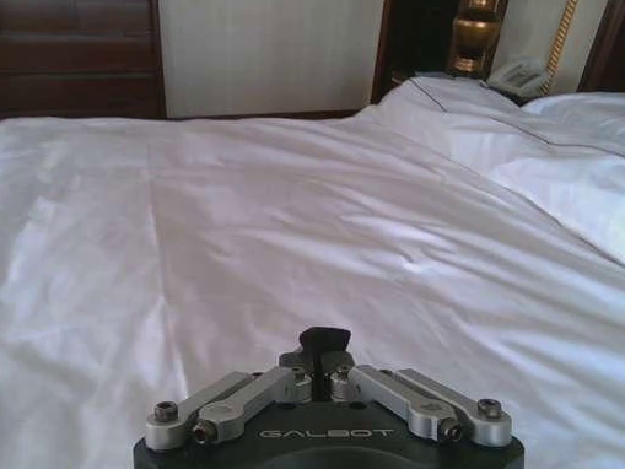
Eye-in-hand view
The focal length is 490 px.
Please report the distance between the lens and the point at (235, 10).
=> About 3.00 meters.
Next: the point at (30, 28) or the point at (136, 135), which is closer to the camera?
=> The point at (136, 135).
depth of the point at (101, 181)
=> About 0.91 meters.
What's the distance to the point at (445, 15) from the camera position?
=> About 3.26 meters.
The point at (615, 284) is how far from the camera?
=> About 0.73 meters.
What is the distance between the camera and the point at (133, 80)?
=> About 2.51 meters.
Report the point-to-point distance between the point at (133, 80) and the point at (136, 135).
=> About 1.55 meters.
